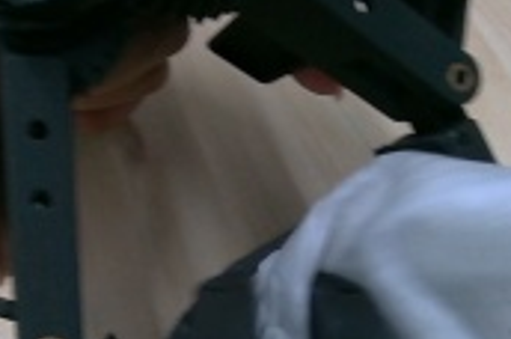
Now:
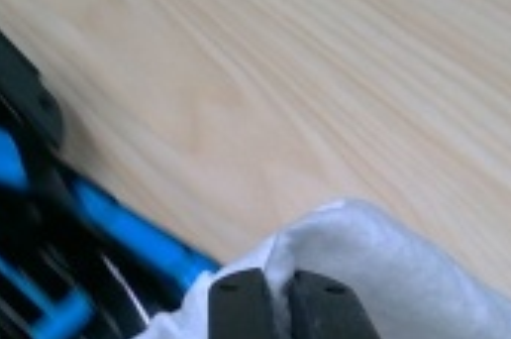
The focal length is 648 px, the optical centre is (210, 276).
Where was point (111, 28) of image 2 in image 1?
[501, 117]
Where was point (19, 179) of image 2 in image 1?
moved
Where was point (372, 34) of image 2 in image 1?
out of view
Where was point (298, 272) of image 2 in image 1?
moved
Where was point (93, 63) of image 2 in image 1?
hidden
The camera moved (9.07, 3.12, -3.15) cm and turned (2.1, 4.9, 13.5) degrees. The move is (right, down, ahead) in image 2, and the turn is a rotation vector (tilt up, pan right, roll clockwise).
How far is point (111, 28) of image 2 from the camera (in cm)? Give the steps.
Match in image 1: (501, 117)
Lens distortion: small
Corrected for the turn = (501, 117) rotated by (-2.1, -4.9, -13.5) degrees = (395, 92)
Disparity in x = 395 - 111 = 284 px
Pixels from centre = 395 - 210 = 185 px
Depth = (focal length * move right - pixels from centre * move ahead) / disparity = (648 * 9.07 - 185 * (-3.15)) / 284 = (5877.36 - (-582.75)) / 284 = 6460.11 / 284 = 22.7 cm
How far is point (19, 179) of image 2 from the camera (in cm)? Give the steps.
Match in image 1: it moved, so can't triangulate
Depth ~ 14.8 cm
